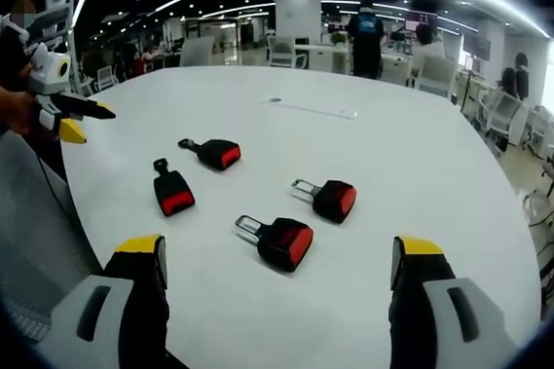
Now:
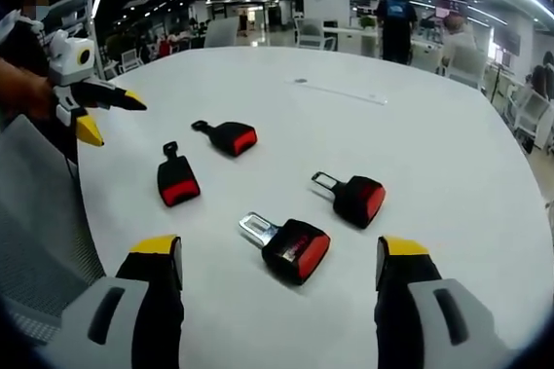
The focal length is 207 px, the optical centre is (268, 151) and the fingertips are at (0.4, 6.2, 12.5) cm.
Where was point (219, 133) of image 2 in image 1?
[205, 150]
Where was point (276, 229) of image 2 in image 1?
[266, 227]
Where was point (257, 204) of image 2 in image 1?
[247, 209]
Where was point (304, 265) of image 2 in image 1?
[294, 254]
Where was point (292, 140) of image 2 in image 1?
[272, 154]
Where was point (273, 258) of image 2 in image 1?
[267, 251]
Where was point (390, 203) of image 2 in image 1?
[362, 202]
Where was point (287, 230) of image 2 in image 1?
[276, 227]
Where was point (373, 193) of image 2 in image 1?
[345, 193]
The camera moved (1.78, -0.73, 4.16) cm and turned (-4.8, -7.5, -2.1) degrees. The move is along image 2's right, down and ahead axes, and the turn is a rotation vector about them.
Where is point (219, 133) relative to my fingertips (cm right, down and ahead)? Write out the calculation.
Match in image 1: (205, 150)
Lens distortion: too large to triangulate
Depth by eye: about 32.6 cm
Right of the camera: about -8.0 cm
Down from the camera: about -2.9 cm
From the fingertips = (right, down, depth) - fingertips = (-8.0, -2.9, 32.6) - (0.4, 6.2, 12.5) = (-8.4, -9.1, 20.1) cm
Would closing now pinch that exact spot? no
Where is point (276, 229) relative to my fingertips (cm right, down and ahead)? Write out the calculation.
Match in image 1: (266, 227)
Lens distortion: small
With the camera's turn undone = (266, 227) rotated by (4.8, 7.5, 2.1) degrees = (290, 209)
Shift in y = 209 - 229 = -20 px
Pixels from centre = 209 - 151 = 58 px
Depth = (focal length * move down - pixels from centre * move ahead) / shift = (207 * (-0.73) - 58 * 4.16) / (-20) = (-151.11 - 241.28) / (-20) = -392.39 / (-20) = 19.6 cm
Right of the camera: about 0.7 cm
Down from the camera: about 7.8 cm
From the fingertips = (right, down, depth) - fingertips = (0.7, 7.8, 19.6) - (0.4, 6.2, 12.5) = (0.3, 1.6, 7.1) cm
Would closing now pinch that exact spot? no
